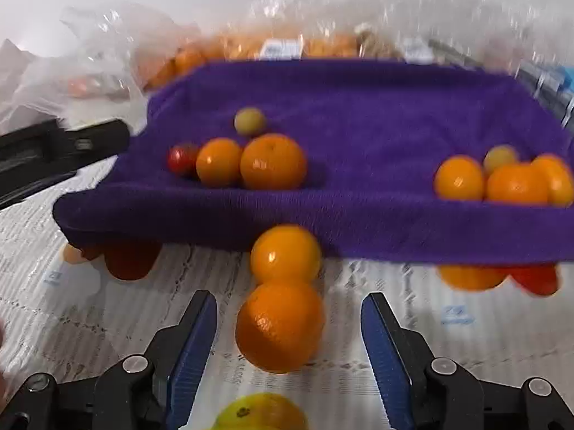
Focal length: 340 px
(1) Turning the image 90 degrees clockwise, in which half would the purple towel @ (375, 126) land, top or bottom?
Solution: bottom
(2) If this photo were cropped to just its right half, would most of the purple towel @ (375, 126) survive the crop?
Solution: yes
